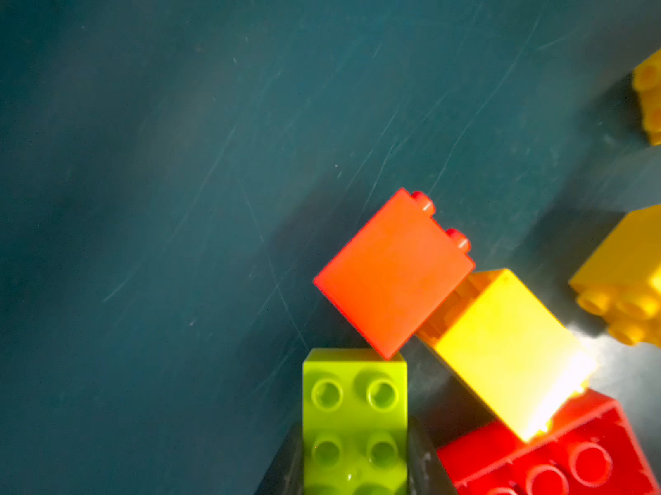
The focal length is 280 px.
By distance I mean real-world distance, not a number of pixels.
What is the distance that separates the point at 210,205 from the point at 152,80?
5.4 cm

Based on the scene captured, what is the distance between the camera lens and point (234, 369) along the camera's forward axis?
0.367ft

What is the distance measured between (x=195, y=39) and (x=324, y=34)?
0.174 feet

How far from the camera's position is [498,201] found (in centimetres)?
11.0

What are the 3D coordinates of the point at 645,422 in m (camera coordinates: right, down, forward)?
(0.128, 0.066, 0.098)

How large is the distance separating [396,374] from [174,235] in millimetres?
99

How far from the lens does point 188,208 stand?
4.69 inches

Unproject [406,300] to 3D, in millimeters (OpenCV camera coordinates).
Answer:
(22, 15, 79)

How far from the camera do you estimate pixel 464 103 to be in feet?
0.38

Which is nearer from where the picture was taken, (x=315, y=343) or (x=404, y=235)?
(x=404, y=235)

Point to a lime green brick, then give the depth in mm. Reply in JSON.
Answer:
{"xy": [355, 411], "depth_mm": 77}

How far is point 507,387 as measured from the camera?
0.242 ft

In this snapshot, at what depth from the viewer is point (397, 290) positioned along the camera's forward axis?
80 millimetres

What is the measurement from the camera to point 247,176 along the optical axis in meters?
0.12

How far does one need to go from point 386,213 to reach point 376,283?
0.065ft

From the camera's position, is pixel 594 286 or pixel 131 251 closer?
pixel 594 286

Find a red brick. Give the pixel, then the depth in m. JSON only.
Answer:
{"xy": [393, 274], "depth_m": 0.080}

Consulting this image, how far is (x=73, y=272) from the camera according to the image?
12.0cm
